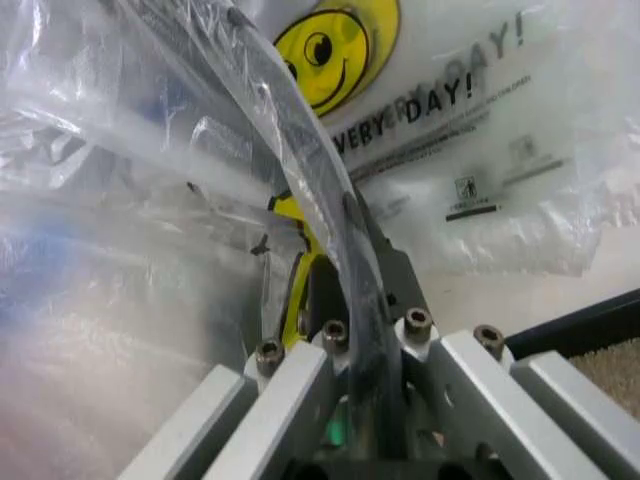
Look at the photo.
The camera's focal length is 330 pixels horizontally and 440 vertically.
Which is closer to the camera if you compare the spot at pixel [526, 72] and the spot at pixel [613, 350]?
The spot at pixel [526, 72]
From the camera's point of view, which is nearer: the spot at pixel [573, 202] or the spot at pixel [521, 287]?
The spot at pixel [573, 202]
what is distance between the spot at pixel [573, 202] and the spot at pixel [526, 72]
80 mm
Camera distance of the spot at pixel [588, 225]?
231 mm
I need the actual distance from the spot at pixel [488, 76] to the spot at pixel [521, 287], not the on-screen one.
214 mm
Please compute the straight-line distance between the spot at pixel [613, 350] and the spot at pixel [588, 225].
222 mm
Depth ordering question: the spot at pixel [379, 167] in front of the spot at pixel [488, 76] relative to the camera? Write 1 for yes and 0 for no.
0
